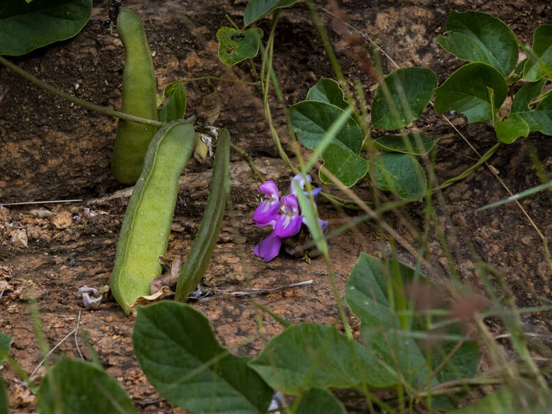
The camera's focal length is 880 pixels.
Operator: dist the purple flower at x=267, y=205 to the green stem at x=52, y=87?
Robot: 0.160 m
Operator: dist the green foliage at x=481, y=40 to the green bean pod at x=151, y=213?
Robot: 0.240 m
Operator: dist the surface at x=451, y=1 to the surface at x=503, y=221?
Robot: 0.192 m
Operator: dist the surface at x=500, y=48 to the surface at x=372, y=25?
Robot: 0.116 m
